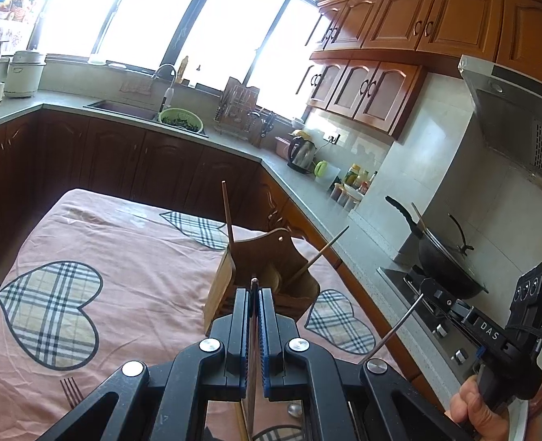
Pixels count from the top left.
Please estimate how far pixel column 384, row 26 lies from the fork at column 72, row 391.
1946 mm
Give a pixel on the green colander, and its distance along the optical axis in millimetres.
column 181, row 120, 1601 mm
Is a pink cloth-covered table visible? Write 1 for yes and 0 for no.
1
